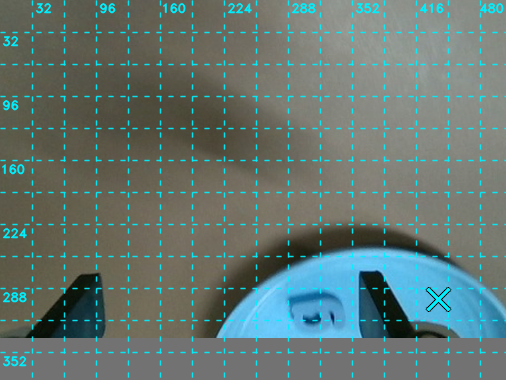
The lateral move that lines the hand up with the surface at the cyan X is 4.8 inches right.
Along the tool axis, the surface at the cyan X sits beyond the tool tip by 3.8 inches.
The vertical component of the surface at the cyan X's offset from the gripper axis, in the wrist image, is 2.5 inches down.
